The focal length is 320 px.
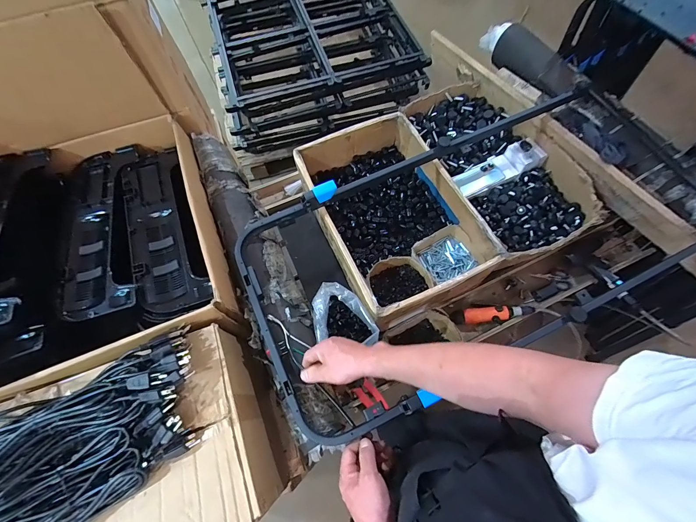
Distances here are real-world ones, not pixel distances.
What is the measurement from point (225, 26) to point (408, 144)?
2.042 meters

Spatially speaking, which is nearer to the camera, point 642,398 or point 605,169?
point 642,398

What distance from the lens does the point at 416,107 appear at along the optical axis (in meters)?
1.055

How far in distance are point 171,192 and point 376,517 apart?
0.828 meters

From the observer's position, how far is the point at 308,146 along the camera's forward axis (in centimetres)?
87.7

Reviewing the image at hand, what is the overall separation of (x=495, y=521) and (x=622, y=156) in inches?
38.64

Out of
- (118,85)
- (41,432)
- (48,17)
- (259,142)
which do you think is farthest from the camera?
(259,142)

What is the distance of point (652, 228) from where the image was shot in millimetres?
820

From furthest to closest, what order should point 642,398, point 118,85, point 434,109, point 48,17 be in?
point 434,109 → point 118,85 → point 48,17 → point 642,398

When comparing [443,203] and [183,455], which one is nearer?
[183,455]

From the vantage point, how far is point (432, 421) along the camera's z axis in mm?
611

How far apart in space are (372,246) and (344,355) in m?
0.437

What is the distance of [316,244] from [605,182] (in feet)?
2.718

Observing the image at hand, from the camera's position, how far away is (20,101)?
0.714 meters

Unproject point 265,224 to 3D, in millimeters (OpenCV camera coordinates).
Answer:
(-193, -86, 739)

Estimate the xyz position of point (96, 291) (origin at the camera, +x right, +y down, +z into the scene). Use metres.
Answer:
(-0.545, 0.067, 0.685)

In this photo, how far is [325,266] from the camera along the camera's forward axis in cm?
103.4

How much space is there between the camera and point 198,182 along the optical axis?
2.673 ft

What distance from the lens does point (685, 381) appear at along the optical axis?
248mm

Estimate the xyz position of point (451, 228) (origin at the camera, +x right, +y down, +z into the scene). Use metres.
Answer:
(0.292, -0.090, 0.884)

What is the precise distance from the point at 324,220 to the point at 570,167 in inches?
27.55

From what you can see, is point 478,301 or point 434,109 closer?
point 478,301

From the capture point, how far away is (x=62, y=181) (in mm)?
794
